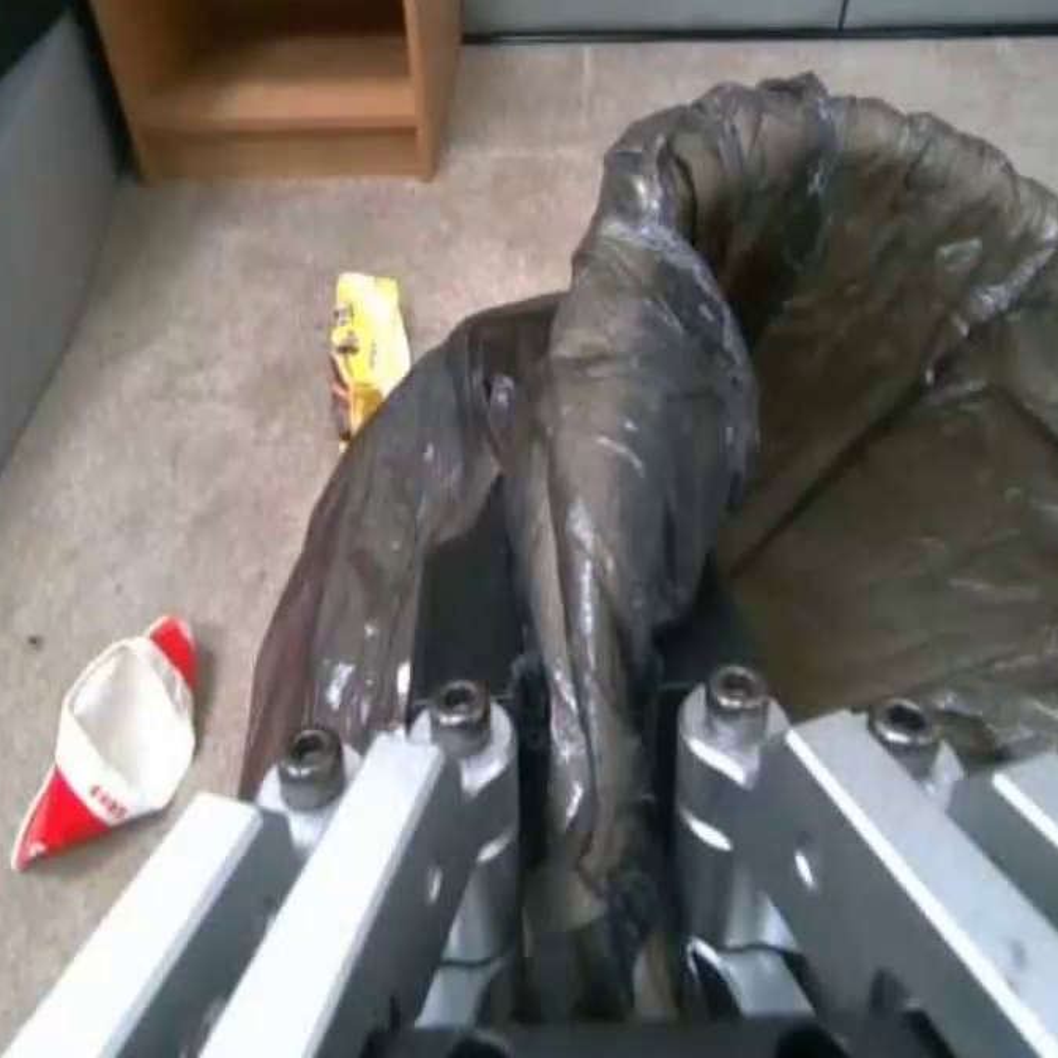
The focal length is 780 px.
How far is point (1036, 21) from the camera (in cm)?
107.1
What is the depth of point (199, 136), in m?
0.977
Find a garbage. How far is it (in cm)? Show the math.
Position in the image: (125, 745)
Edges: (59, 731), (184, 775)
Span in pixels = sqrt((184 - 59)^2 + (775 - 731)^2) = 133 px
Physical span ≈ 8.2 cm
Depth = focal length * physical span / span in pixels = 780 * 8.2 / 133 = 48.1 cm
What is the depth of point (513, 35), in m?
1.175
